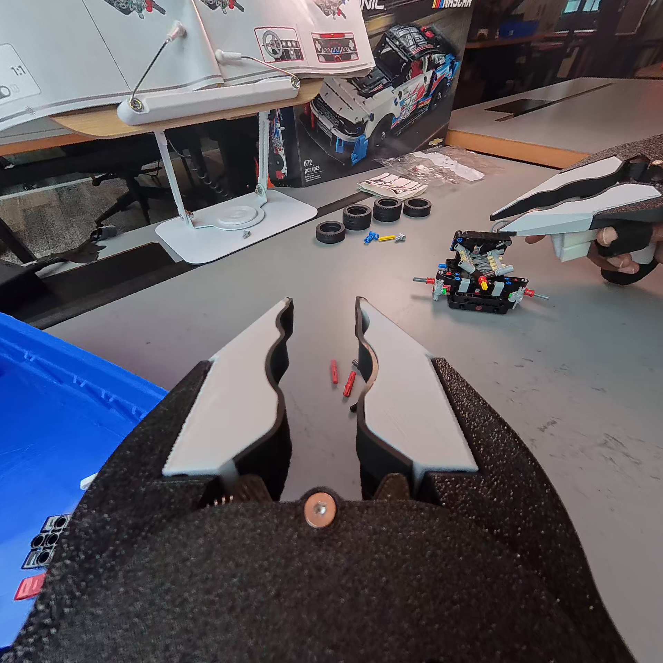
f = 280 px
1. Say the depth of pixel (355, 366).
approximately 246 millimetres
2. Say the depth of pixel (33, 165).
approximately 1111 millimetres
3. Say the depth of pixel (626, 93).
approximately 921 millimetres
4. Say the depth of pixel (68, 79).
approximately 244 millimetres
